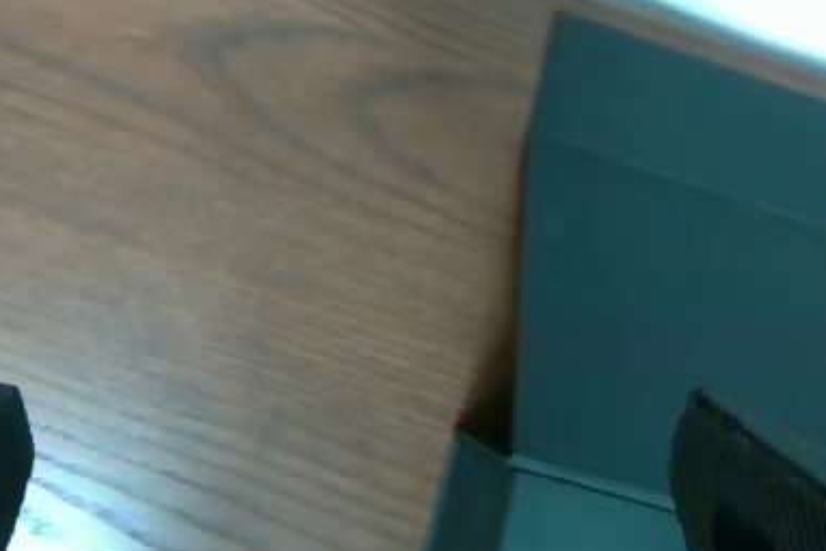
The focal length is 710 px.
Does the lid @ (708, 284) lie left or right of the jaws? right
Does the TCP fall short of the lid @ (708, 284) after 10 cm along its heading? yep
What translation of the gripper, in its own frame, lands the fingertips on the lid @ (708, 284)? 18.8 cm right, 13.8 cm down, 23.1 cm forward
